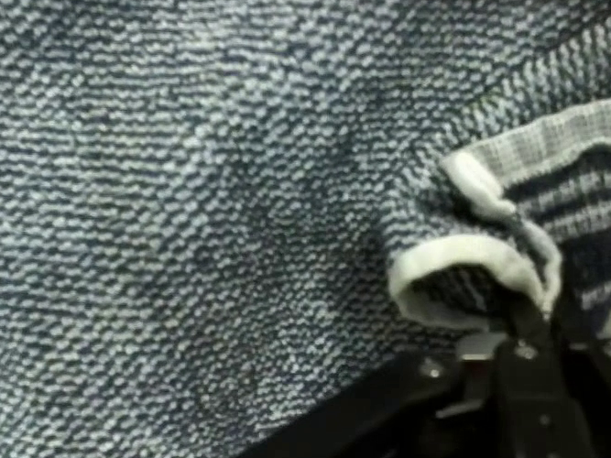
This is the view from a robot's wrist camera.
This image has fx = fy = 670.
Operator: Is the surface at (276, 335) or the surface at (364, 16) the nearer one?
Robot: the surface at (364, 16)
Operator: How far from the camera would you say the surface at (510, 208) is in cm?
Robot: around 15.0 cm
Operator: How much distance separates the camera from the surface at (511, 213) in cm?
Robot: around 15.0 cm
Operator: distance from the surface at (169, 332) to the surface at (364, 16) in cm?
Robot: around 8.9 cm
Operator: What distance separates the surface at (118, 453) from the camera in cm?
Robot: around 18.1 cm
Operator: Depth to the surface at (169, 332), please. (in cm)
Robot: around 17.2 cm
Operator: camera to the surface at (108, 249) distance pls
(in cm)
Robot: around 16.5 cm
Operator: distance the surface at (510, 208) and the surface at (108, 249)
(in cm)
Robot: around 9.4 cm
